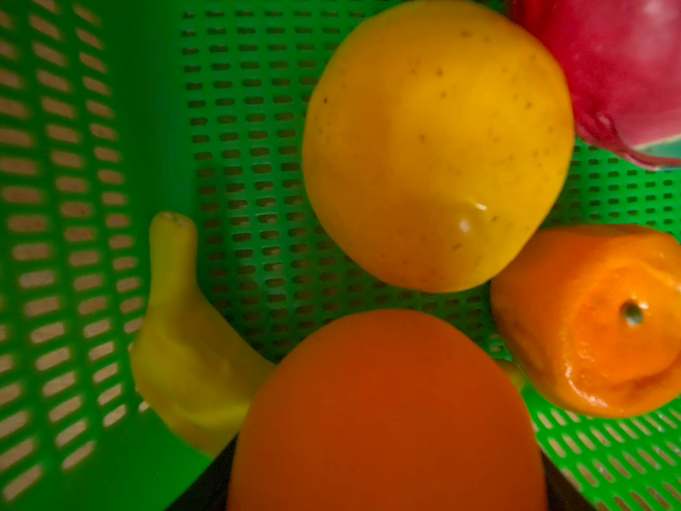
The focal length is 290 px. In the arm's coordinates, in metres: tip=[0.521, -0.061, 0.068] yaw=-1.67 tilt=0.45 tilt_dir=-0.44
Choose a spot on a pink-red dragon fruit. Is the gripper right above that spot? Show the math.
Pink-red dragon fruit: at (673, 68)
Going straight down, the gripper lands at: (364, 356)
Error right in the picture ≈ 0.072 m
Error up in the picture ≈ 0.094 m
Picture right, in the arm's axes = (cos(yaw), sin(yaw)) = (cos(-1.67), sin(-1.67)) = (-0.099, -0.995)
Picture up, in the arm's axes = (-sin(yaw), cos(yaw)) = (0.995, -0.099)
Move = error right × picture right + error up × picture up = 0.072 × (-0.099, -0.995) + 0.094 × (0.995, -0.099) = (0.086, -0.081) m
Goal = tip + move = (0.521, -0.061) + (0.086, -0.081) = (0.607, -0.142) m
Length of the move = √(0.086² + (-0.081)²) = 0.118 m
Lined up (within 0.02 m)? 0.118 ≥ 0.02, so no
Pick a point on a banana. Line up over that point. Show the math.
Banana: at (199, 373)
Going straight down, the gripper lands at: (364, 356)
Error right in the picture ≈ -0.057 m
Error up in the picture ≈ 0.011 m, after correcting for the viewing angle (in raw pixels, the point is below the landing spot)
Picture right, in the arm's axes = (cos(yaw), sin(yaw)) = (cos(-1.67), sin(-1.67)) = (-0.099, -0.995)
Picture up, in the arm's axes = (-sin(yaw), cos(yaw)) = (0.995, -0.099)
Move = error right × picture right + error up × picture up = -0.057 × (-0.099, -0.995) + 0.011 × (0.995, -0.099) = (0.017, 0.056) m
Goal = tip + move = (0.521, -0.061) + (0.017, 0.056) = (0.538, -0.005) m
Length of the move = √(0.017² + 0.056²) = 0.059 m
Already lined up (within 0.02 m)? 0.059 ≥ 0.02, so no
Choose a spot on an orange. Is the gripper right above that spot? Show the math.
Orange: at (599, 300)
Going straight down, the gripper lands at: (364, 356)
Error right in the picture ≈ 0.079 m
Error up in the picture ≈ 0.031 m
Picture right, in the arm's axes = (cos(yaw), sin(yaw)) = (cos(-1.67), sin(-1.67)) = (-0.099, -0.995)
Picture up, in the arm's axes = (-sin(yaw), cos(yaw)) = (0.995, -0.099)
Move = error right × picture right + error up × picture up = 0.079 × (-0.099, -0.995) + 0.031 × (0.995, -0.099) = (0.023, -0.082) m
Goal = tip + move = (0.521, -0.061) + (0.023, -0.082) = (0.544, -0.143) m
Length of the move = √(0.023² + (-0.082)²) = 0.085 m
Lined up (within 0.02 m)? 0.085 ≥ 0.02, so no
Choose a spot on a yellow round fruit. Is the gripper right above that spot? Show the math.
Yellow round fruit: at (438, 135)
Going straight down, the gripper lands at: (364, 356)
Error right in the picture ≈ 0.009 m
Error up in the picture ≈ 0.074 m
Picture right, in the arm's axes = (cos(yaw), sin(yaw)) = (cos(-1.67), sin(-1.67)) = (-0.099, -0.995)
Picture up, in the arm's axes = (-sin(yaw), cos(yaw)) = (0.995, -0.099)
Move = error right × picture right + error up × picture up = 0.009 × (-0.099, -0.995) + 0.074 × (0.995, -0.099) = (0.073, -0.016) m
Goal = tip + move = (0.521, -0.061) + (0.073, -0.016) = (0.594, -0.077) m
Length of the move = √(0.073² + (-0.016)²) = 0.075 m
Lined up (within 0.02 m)? 0.075 ≥ 0.02, so no
